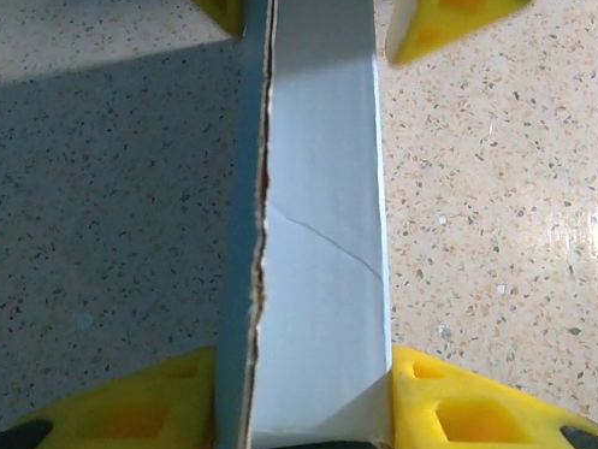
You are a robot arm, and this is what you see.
What's the straight distance from point [520, 52] over to point [273, 243]?
1: 15.1 centimeters 2: 24.3 centimeters 3: 39.0 centimeters
Answer:
2
Measured from the camera, is point [1, 326] farther than point [520, 52]?
1: No 2: Yes
Answer:
1
Let me know the depth of point [505, 123].
1: 36.5 centimeters 2: 24.7 centimeters
Answer:
2
